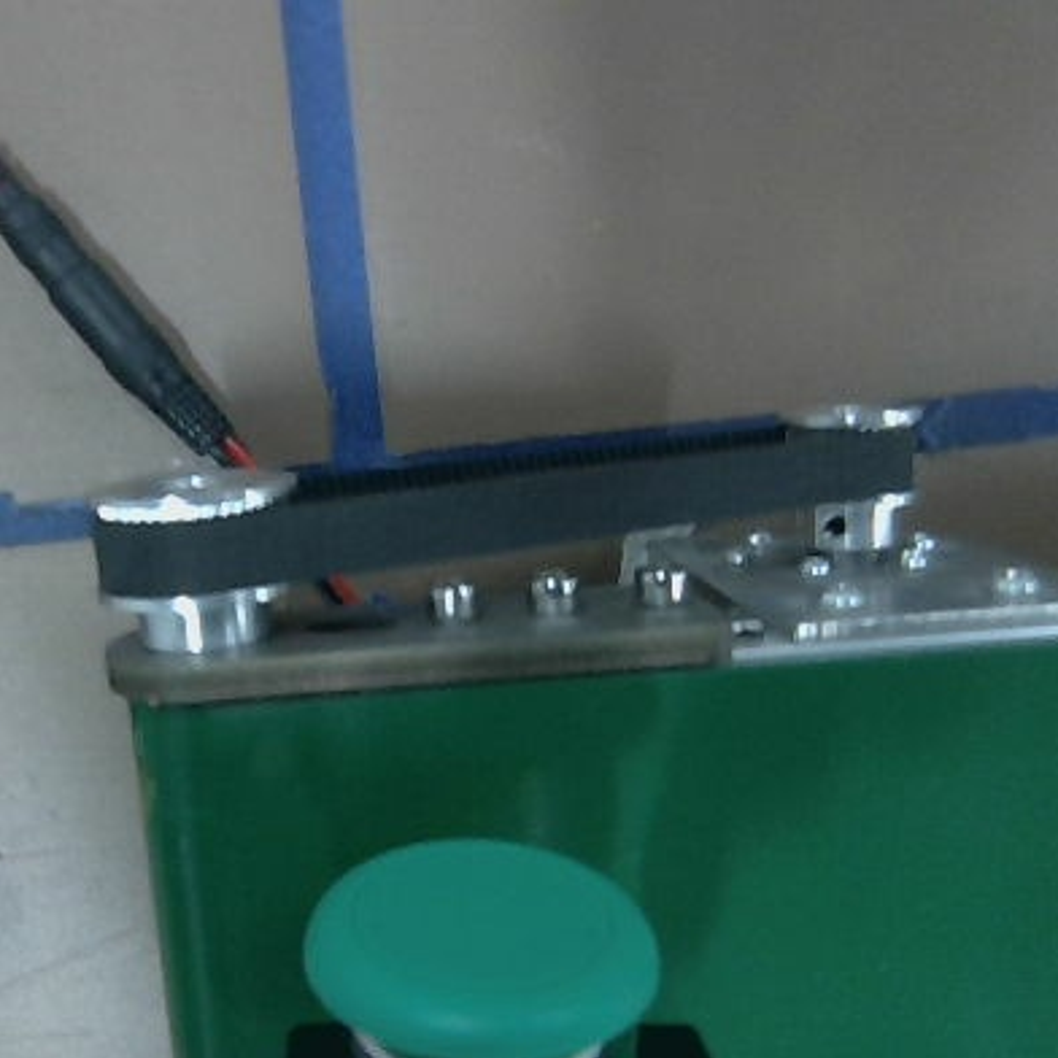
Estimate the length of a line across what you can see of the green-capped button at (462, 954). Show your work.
Physical size: about 3.9 cm
Opposite edges: (306, 954), (657, 954)
Size in pixels = 657 - 306 = 351 px
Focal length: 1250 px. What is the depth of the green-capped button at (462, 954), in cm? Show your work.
Distance = focal length * physical size / size in pixels = 1250 * 3.9 / 351 = 13.9 cm
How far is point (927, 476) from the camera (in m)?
0.234
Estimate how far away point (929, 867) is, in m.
0.177
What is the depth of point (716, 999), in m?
0.180
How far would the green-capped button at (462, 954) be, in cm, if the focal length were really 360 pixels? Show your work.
Distance = focal length * physical size / size in pixels = 360 * 3.9 / 351 = 4.0 cm
